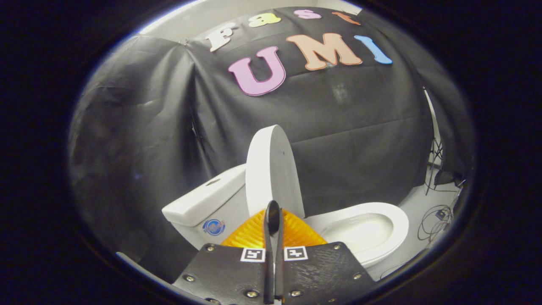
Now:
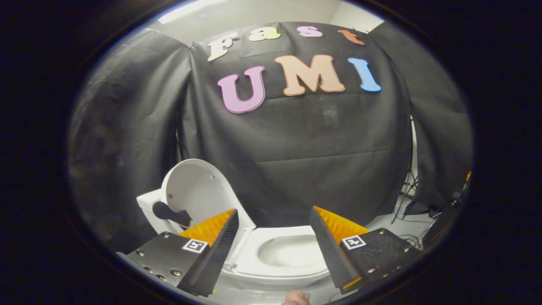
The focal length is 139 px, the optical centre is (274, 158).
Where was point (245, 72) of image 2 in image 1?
[258, 54]
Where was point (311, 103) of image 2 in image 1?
[334, 77]
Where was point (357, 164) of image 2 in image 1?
[390, 135]
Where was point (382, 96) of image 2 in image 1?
[395, 67]
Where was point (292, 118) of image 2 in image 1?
[320, 93]
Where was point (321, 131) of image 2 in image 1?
[351, 103]
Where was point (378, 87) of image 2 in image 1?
[389, 60]
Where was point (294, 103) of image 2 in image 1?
[318, 77]
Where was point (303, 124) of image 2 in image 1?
[332, 98]
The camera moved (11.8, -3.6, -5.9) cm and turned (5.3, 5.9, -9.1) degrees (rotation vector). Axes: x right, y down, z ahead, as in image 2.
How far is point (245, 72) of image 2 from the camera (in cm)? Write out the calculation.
Same point in image 1: (258, 54)
Lens distortion: too large to triangulate
Estimated depth ≈ 69.4 cm
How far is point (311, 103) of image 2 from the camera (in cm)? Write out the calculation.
Same point in image 1: (334, 77)
Lens distortion: too large to triangulate
Estimated depth ≈ 68.4 cm
